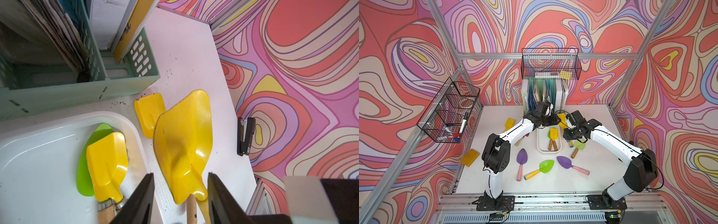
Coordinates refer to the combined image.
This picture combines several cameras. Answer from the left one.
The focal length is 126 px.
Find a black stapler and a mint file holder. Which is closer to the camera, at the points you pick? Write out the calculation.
Black stapler: pixel (245, 135), depth ≈ 51.6 cm
Mint file holder: pixel (77, 92), depth ≈ 15.4 cm
Depths: 15.4 < 51.6
Closer to the camera: mint file holder
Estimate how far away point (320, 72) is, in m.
0.397
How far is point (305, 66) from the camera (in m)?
0.418
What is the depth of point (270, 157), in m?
0.559
